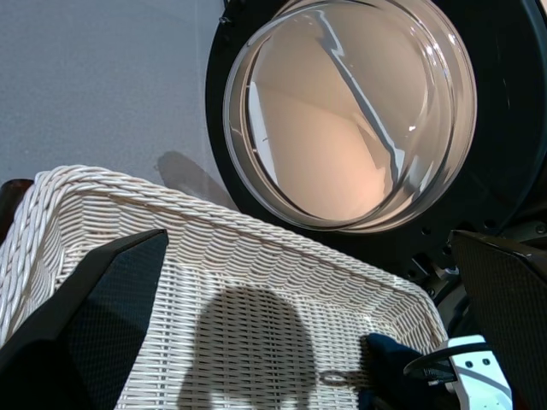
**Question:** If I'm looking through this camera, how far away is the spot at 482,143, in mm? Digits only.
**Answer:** 324

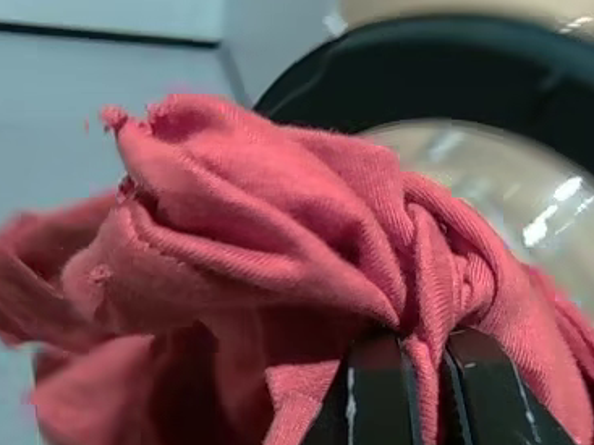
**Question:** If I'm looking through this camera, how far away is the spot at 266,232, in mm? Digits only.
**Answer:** 99

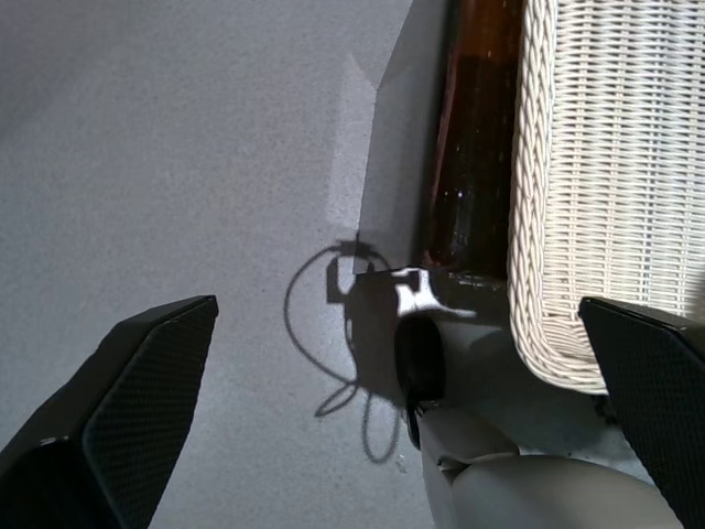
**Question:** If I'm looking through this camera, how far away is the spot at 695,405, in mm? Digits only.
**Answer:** 71

